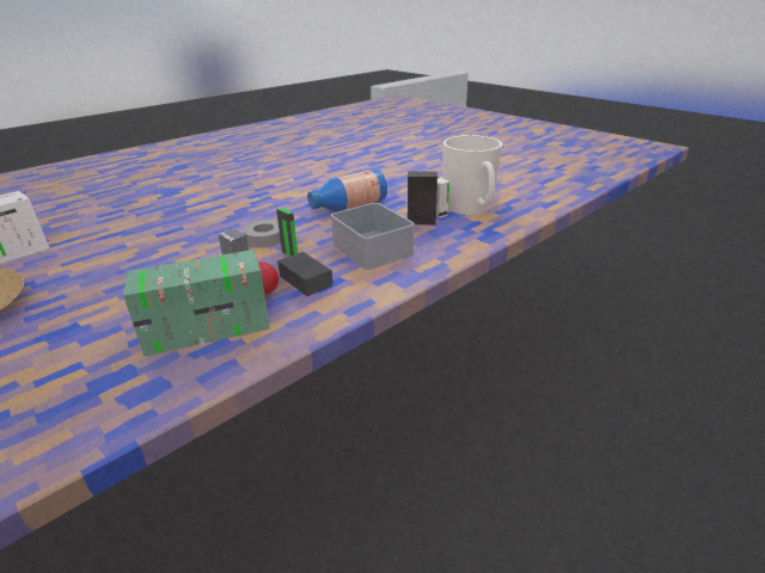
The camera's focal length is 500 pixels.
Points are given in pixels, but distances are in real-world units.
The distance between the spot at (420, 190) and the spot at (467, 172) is 86 mm.
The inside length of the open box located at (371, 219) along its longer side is 98 mm.
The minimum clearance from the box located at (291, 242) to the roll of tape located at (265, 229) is 29 mm.
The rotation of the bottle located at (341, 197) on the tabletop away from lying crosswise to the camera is 32°.
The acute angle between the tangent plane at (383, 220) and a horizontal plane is 90°.
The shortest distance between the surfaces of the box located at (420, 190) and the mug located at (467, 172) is 36 mm.
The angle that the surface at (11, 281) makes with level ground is 30°.
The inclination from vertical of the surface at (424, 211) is 0°.
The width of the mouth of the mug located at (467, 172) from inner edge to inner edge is 90 mm.
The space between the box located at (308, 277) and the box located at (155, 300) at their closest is 51 mm.
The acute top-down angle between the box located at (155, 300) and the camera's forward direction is 70°.
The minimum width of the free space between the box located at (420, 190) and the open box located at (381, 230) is 50 mm.
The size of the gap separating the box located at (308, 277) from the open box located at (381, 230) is 59 mm.
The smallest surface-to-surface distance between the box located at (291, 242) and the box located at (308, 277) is 31 mm.
